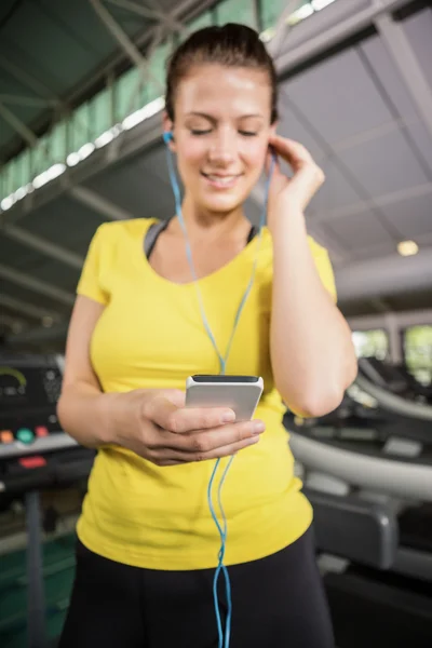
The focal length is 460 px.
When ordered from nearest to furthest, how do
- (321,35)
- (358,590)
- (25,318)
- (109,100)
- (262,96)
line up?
1. (262,96)
2. (358,590)
3. (321,35)
4. (109,100)
5. (25,318)

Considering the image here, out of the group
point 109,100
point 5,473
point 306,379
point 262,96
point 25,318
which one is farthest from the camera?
point 25,318

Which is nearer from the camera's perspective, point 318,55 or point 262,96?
point 262,96

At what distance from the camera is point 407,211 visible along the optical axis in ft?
24.0

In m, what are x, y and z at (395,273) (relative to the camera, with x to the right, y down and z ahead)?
(1.77, -0.49, 4.52)

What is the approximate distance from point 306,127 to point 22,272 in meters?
8.07

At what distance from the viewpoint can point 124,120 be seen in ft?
22.2

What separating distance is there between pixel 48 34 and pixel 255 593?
805cm

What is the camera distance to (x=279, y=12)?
526 centimetres

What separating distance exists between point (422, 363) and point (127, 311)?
396 inches

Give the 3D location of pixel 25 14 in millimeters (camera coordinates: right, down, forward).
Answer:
(-2685, -4359, 6480)

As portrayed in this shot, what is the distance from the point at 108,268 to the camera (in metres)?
0.76

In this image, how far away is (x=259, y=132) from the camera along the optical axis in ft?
2.33

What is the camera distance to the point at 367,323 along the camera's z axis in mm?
10414

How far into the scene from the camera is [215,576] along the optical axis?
0.60m

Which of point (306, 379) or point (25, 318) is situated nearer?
point (306, 379)

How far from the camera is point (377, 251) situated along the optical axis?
336 inches

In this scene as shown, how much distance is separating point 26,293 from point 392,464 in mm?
12152

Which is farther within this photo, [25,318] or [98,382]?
[25,318]

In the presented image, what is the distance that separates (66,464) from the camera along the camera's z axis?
1.33m

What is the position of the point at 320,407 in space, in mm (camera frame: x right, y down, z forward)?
(133, 107, 587)

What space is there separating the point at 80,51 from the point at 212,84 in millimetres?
7791

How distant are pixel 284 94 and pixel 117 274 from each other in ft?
18.0
